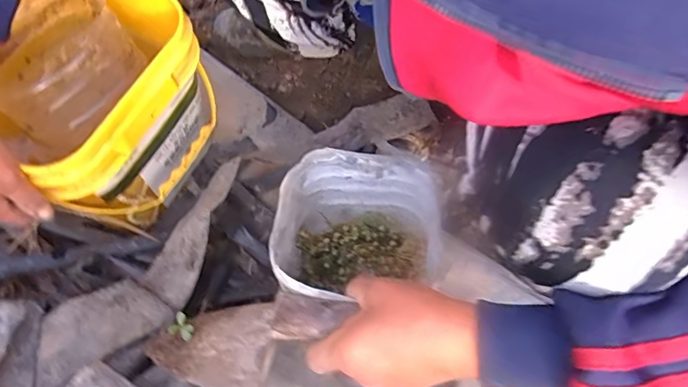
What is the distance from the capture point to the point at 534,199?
10.27 inches

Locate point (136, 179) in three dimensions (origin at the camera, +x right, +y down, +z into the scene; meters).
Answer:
(-0.229, -0.016, 0.503)

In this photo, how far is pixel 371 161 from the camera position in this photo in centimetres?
45.5

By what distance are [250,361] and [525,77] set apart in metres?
0.295

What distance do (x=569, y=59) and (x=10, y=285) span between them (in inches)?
21.98

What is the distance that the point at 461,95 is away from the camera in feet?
0.874

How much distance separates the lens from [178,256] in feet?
1.643

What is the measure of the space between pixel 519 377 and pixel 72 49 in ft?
1.530

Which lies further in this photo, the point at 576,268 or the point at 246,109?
the point at 246,109

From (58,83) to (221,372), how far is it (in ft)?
1.031

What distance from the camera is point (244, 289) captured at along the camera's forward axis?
536 mm

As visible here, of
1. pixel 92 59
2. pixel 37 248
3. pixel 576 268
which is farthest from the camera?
pixel 37 248

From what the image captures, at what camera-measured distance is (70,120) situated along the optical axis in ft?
1.539

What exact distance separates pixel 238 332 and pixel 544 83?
307 mm

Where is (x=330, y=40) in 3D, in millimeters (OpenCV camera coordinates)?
(-18, -199, 611)

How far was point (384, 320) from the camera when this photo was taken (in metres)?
0.317

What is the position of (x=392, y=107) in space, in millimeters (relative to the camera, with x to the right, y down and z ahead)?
(64, -115, 636)

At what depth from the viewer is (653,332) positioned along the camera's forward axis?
0.261 m

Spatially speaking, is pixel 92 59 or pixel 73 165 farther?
pixel 92 59

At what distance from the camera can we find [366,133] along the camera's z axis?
1.985 ft

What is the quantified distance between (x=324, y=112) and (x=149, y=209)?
11.12 inches

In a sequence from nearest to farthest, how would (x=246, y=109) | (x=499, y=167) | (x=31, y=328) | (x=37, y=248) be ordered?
1. (x=499, y=167)
2. (x=31, y=328)
3. (x=37, y=248)
4. (x=246, y=109)
